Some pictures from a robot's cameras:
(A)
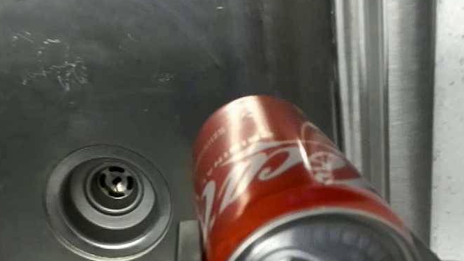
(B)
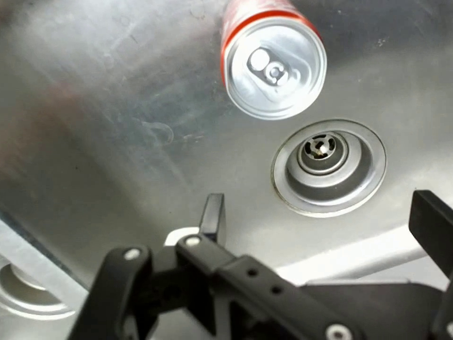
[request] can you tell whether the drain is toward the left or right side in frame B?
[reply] right
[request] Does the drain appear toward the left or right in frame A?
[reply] left
